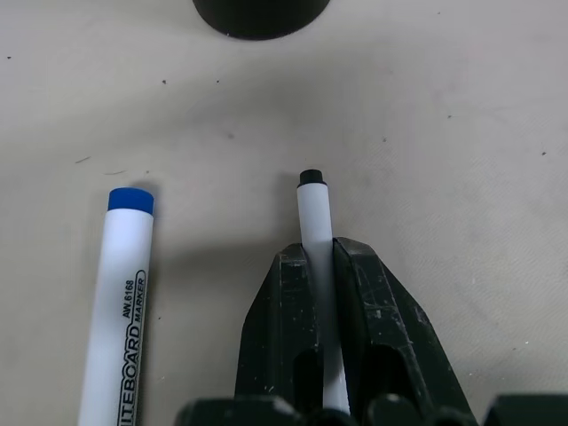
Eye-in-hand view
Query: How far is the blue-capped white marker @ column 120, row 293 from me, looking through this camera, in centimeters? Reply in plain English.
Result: From the lens, the blue-capped white marker @ column 120, row 293 is about 10 centimeters away.
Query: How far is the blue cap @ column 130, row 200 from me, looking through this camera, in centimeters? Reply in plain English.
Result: From the lens, the blue cap @ column 130, row 200 is about 11 centimeters away.
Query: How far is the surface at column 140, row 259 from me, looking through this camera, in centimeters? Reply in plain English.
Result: From the lens, the surface at column 140, row 259 is about 10 centimeters away.
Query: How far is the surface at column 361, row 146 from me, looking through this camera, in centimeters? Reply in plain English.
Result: From the lens, the surface at column 361, row 146 is about 12 centimeters away.
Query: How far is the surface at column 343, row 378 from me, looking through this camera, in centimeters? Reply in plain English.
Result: From the lens, the surface at column 343, row 378 is about 8 centimeters away.
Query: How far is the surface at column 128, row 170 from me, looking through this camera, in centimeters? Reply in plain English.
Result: From the lens, the surface at column 128, row 170 is about 12 centimeters away.
